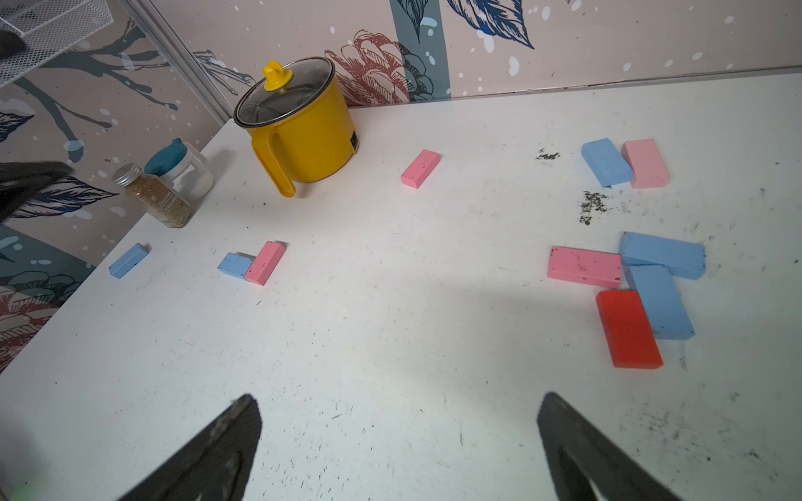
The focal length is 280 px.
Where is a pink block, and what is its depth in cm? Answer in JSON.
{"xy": [574, 265], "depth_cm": 28.0}
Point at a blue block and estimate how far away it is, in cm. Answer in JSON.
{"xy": [650, 280], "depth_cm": 25.5}
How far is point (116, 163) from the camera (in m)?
0.609
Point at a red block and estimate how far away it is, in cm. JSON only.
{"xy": [625, 320], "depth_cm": 24.4}
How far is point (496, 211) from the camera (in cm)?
35.8
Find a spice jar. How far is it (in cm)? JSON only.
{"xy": [171, 209], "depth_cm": 51.1}
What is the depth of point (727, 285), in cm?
24.9
